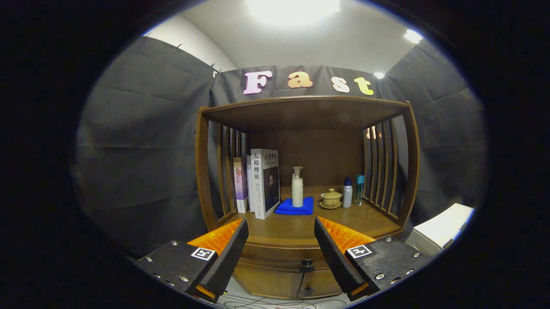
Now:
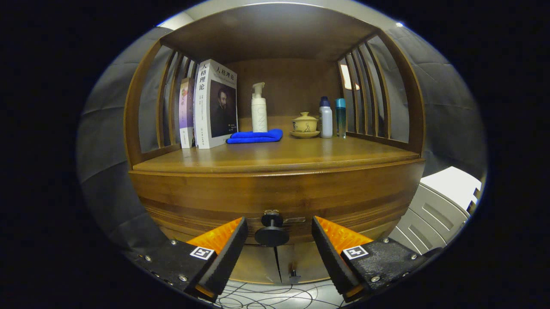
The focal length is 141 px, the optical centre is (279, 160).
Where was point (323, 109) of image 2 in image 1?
[346, 188]
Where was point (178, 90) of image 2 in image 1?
[231, 167]
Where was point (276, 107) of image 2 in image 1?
[309, 178]
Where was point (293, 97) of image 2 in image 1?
[324, 170]
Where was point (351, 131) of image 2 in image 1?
[367, 198]
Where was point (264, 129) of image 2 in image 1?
[301, 203]
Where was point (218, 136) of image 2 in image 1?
[268, 210]
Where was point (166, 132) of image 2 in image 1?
[228, 202]
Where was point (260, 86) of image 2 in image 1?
[298, 169]
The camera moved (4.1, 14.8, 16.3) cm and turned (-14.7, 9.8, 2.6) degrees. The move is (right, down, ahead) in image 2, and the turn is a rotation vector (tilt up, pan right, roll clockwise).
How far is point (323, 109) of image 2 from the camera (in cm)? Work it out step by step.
Same point in image 1: (346, 188)
Lens distortion: too large to triangulate
Depth by eye ≈ 36.2 cm
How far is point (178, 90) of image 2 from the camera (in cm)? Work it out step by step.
Same point in image 1: (231, 167)
Lens distortion: too large to triangulate
Depth by eye ≈ 26.7 cm
